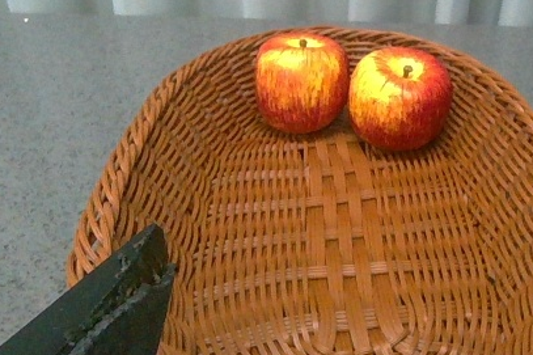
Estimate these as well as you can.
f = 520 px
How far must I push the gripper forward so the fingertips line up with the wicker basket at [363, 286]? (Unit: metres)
0.114 metres.
